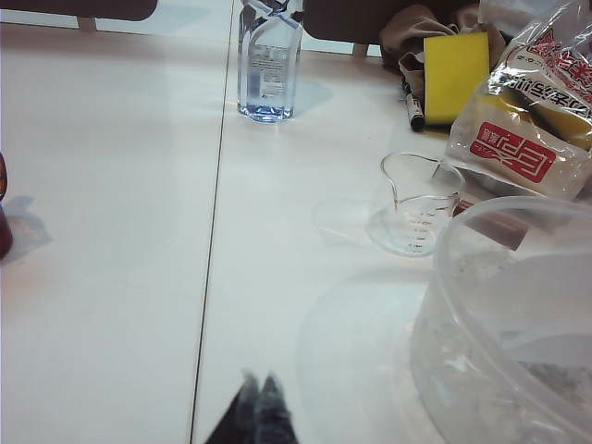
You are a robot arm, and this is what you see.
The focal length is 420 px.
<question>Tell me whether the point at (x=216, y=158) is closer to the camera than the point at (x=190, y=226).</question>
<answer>no</answer>
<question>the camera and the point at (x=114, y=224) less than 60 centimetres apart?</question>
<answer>yes</answer>
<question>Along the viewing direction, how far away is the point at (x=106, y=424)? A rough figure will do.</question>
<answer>From the viewpoint of this photo, the point at (x=106, y=424) is 19 centimetres away.</answer>
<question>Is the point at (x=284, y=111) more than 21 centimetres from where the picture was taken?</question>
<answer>yes</answer>
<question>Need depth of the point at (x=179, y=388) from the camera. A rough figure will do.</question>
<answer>The camera is separated from the point at (x=179, y=388) by 21 centimetres.</answer>
